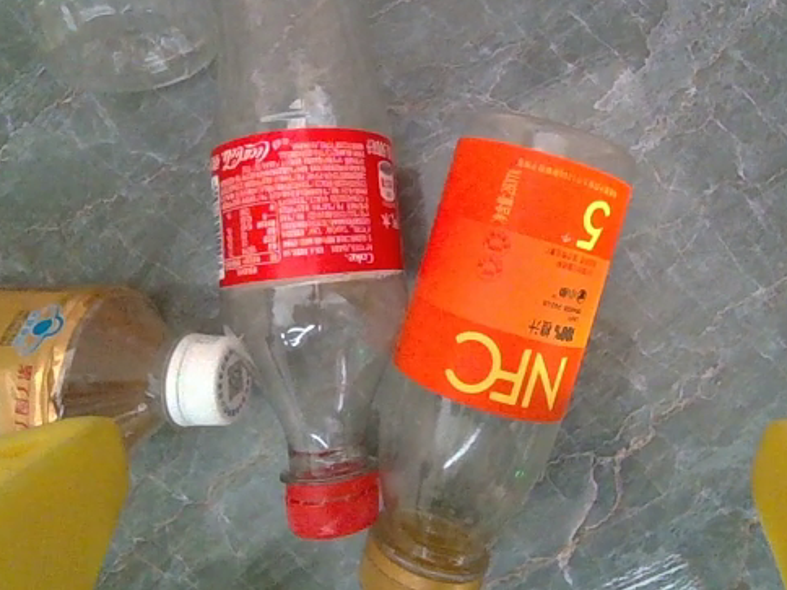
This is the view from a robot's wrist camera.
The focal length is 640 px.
Q: If a robot sorting these two by position mixed up its rule and ordered them right-to-left instead of left-to-right, which comes first, the orange NFC bottle at x=537, y=192 or the amber cap at x=389, y=582?
A: the orange NFC bottle
Q: Would pulling the amber cap at x=389, y=582 toward the orange NFC bottle at x=537, y=192 mean dragging it to the left in the image?
A: no
